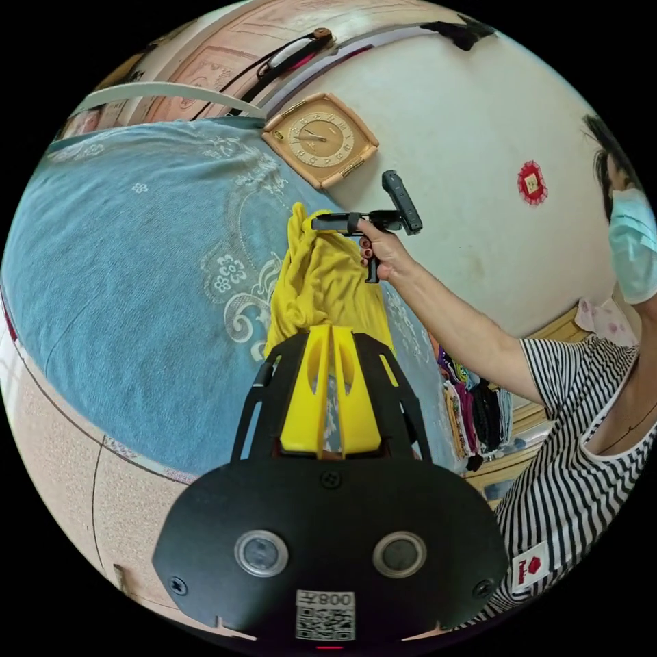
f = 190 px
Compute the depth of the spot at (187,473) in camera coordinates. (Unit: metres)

0.125 m

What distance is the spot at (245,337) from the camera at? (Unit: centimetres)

24.0 cm

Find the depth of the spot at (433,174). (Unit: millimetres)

822 mm

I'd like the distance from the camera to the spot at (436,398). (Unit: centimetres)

87.1 cm

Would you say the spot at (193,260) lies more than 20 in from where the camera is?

no

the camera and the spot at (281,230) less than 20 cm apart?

no

